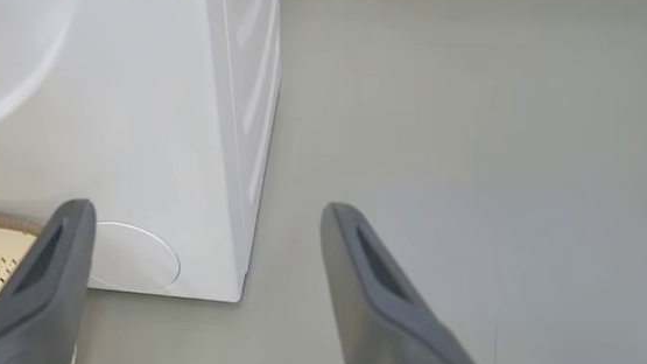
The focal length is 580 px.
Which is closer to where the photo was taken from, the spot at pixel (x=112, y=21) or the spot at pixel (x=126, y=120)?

the spot at pixel (x=112, y=21)

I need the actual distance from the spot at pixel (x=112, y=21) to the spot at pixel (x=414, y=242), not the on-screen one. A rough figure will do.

15 inches

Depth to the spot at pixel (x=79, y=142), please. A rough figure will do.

16 inches

